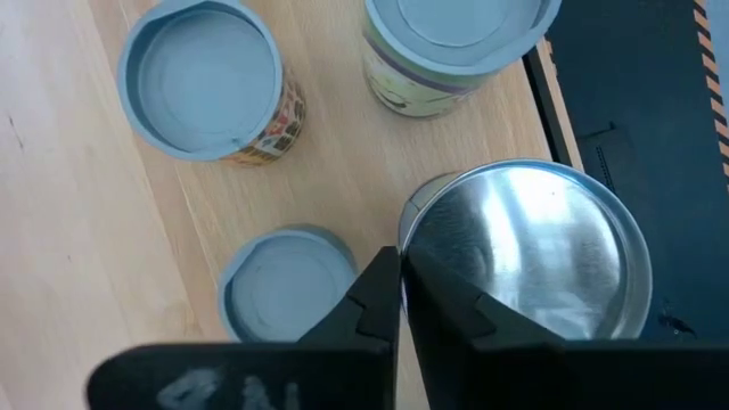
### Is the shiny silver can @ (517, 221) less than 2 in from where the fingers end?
yes

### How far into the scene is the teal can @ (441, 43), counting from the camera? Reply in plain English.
The range from the camera to the teal can @ (441, 43) is 5 in.

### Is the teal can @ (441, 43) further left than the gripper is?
no

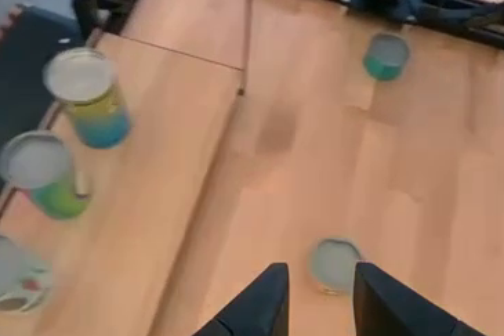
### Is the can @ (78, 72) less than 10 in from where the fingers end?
no

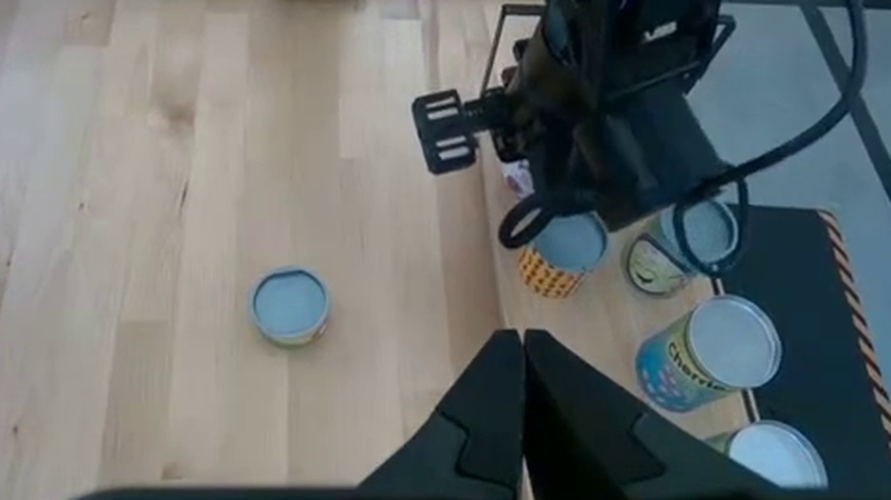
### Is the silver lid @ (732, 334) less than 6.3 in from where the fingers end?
no

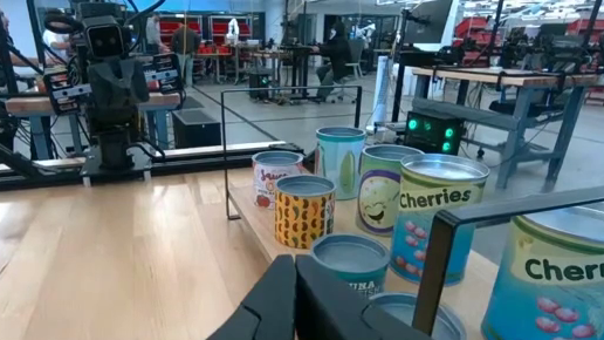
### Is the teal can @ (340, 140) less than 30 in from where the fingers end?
yes

